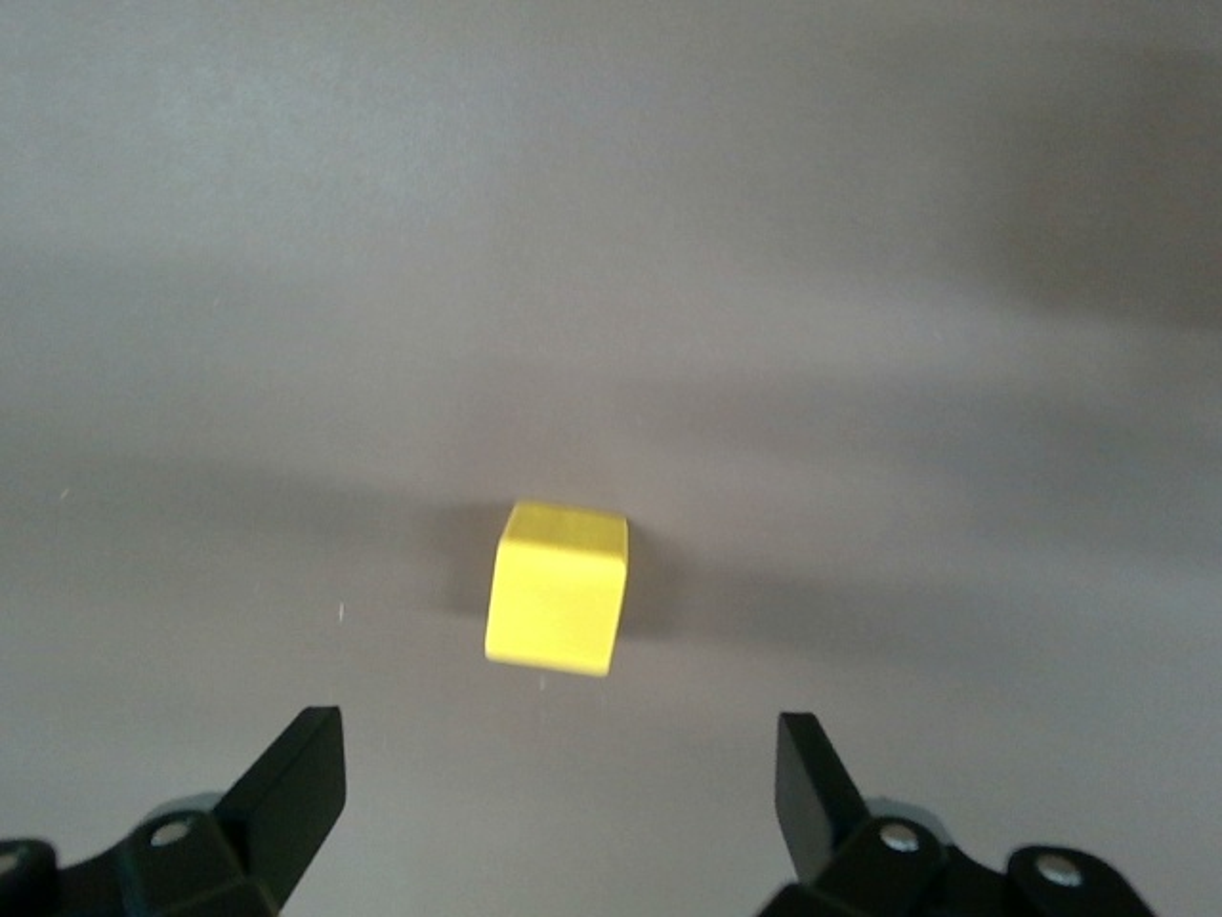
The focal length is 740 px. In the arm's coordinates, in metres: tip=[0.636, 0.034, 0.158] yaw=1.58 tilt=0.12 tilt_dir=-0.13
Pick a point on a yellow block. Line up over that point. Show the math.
Yellow block: pixel (558, 587)
Where the gripper would land: (590, 534)
Gap right in the image ~ -0.012 m
Gap up in the image ~ -0.016 m
Image right, in the arm's axes = (cos(yaw), sin(yaw)) = (cos(1.58), sin(1.58)) = (-0.009, 1.000)
Image up, in the arm's axes = (-sin(yaw), cos(yaw)) = (-1.000, -0.009)
Move = gap right * image right + gap up * image up = -0.012 * (-0.009, 1.000) + (-0.016) * (-1.000, -0.009) = (0.016, -0.012) m
New position = tip + move = (0.636, 0.034) + (0.016, -0.012) = (0.652, 0.022) m
Length of the move = sqrt(0.016**2 + (-0.012)**2) = 0.02000 m
Lined up already (within 0.02 m)? 0.02000 >= 0.02, so no
